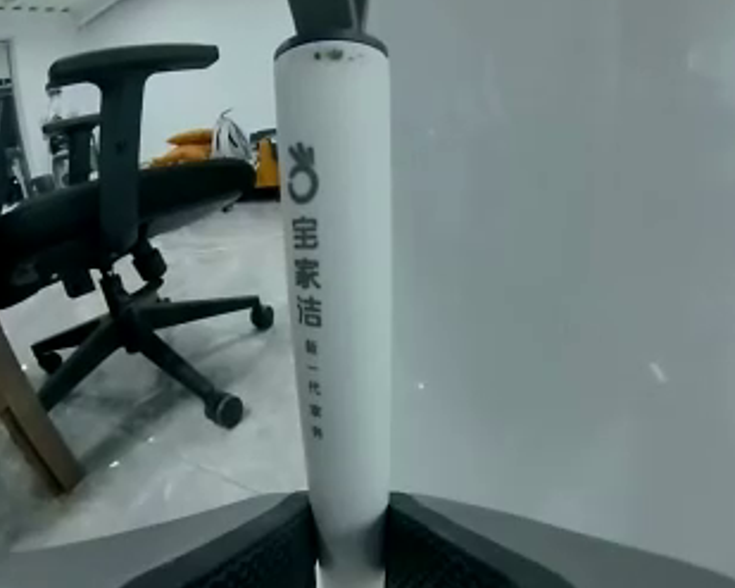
### please estimate depth for pixel (132, 343)
Report lengths in inches. Answer in JSON.
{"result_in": 26.4}

### How far do you reckon pixel (132, 343) is from pixel (193, 115), in inches? Answer in JSON.
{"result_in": 145.8}

### Is pixel (136, 313) nearer to the point the photo was taken from than pixel (117, 510)? Answer in JSON.
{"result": false}

### From where this photo was taken, how far away is pixel (93, 32), in inches? Answer in JSON.
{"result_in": 130.8}

### Which sits closer to the camera, pixel (174, 408) or pixel (193, 115), in this frame? Answer in JSON.
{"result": "pixel (174, 408)"}

### Pixel (117, 510) is how far from pixel (93, 32), in inches? Answer in JSON.
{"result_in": 222.6}

### I want to know how far pixel (148, 508) is from the camera. Report lengths in inches. Answer in JSON.
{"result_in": 16.9}

